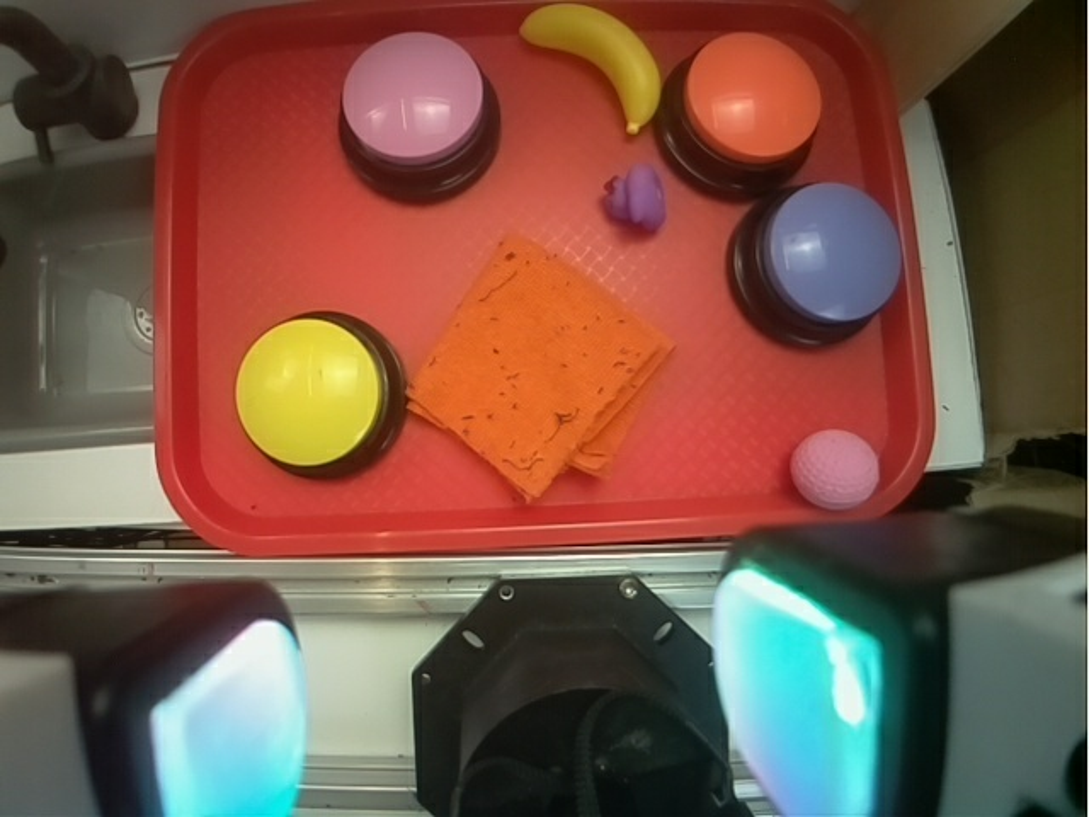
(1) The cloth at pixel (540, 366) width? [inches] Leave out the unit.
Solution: 4.3
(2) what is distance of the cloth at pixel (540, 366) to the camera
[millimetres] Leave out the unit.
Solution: 288
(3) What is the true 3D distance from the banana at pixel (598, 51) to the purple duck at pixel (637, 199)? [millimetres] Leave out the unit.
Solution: 92
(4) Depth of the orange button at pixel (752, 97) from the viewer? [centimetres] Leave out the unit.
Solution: 27.6
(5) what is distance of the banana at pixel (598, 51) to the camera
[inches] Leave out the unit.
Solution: 12.0
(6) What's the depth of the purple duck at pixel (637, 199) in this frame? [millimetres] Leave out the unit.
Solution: 294
